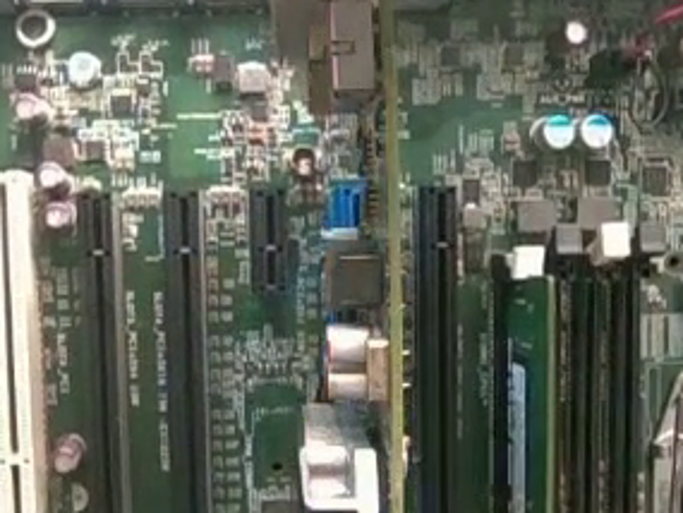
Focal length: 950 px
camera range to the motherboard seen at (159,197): 22.9 centimetres.
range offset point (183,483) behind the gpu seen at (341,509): 10.7 centimetres.
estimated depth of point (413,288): 23.5 centimetres.
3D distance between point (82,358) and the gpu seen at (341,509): 12.3 centimetres.
